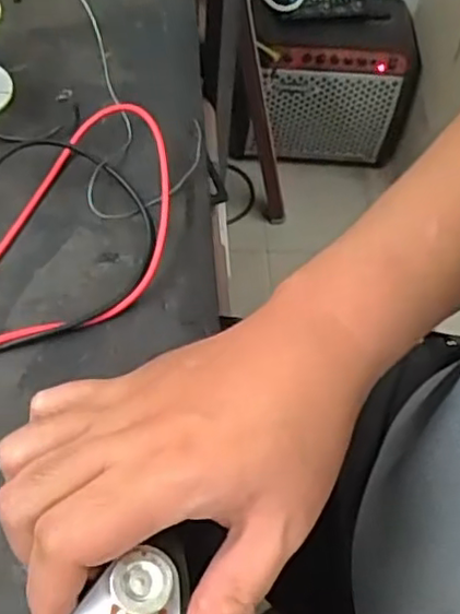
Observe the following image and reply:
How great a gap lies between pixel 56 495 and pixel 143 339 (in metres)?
0.116

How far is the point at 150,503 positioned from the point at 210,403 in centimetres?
4.5

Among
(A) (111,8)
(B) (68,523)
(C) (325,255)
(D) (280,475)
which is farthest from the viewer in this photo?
(A) (111,8)

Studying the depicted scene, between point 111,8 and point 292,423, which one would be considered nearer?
point 292,423

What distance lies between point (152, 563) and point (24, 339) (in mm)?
131

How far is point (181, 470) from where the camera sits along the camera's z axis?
0.248 m

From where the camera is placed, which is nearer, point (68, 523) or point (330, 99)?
point (68, 523)

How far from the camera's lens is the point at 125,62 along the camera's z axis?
0.458 metres

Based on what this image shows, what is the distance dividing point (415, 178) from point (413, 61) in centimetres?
114.2

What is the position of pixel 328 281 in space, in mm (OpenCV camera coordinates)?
(43, -11, 319)

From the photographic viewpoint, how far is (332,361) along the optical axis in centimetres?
29.3

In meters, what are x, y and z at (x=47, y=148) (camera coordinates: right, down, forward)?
(-0.102, -0.088, 0.387)

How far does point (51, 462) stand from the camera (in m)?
0.253

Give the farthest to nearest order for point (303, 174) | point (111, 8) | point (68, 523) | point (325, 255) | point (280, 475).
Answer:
point (303, 174)
point (111, 8)
point (325, 255)
point (280, 475)
point (68, 523)

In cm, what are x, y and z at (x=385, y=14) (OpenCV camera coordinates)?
(28.0, -53.6, 136.6)

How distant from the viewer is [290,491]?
265 mm

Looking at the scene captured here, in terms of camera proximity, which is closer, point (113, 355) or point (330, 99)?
point (113, 355)

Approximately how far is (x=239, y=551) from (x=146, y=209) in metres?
0.204

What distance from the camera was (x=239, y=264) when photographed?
1.372 metres

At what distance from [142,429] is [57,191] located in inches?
7.01

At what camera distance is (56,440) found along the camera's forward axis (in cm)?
26.5

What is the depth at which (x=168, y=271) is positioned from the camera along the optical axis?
372 millimetres

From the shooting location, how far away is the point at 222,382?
274 mm
